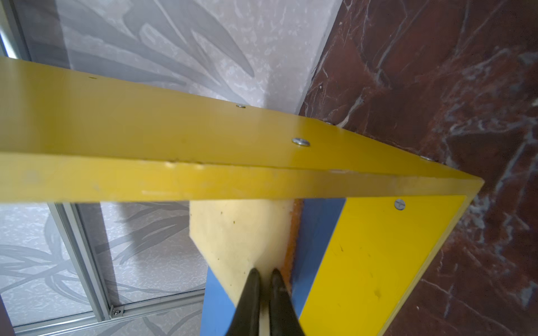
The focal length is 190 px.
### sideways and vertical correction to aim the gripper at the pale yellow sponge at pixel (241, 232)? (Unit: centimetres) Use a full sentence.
To face the pale yellow sponge at pixel (241, 232) head-on, the hand should translate 1.0 cm to the left and 1.6 cm up.

